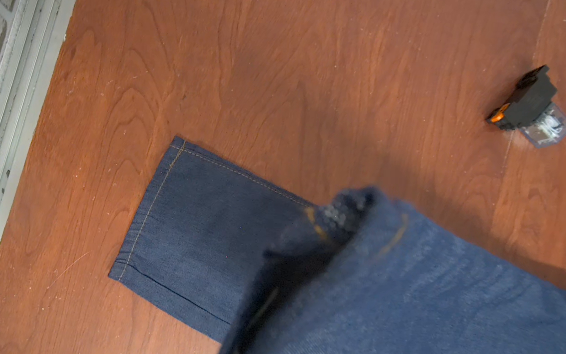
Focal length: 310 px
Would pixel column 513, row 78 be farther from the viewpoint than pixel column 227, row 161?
Yep

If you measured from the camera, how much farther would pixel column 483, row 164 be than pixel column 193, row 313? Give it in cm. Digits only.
11.3

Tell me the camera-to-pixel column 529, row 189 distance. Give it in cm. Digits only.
43.2

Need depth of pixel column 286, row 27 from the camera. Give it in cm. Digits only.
38.7

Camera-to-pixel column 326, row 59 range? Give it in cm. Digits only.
39.3

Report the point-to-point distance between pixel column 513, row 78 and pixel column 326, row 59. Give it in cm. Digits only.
22.4

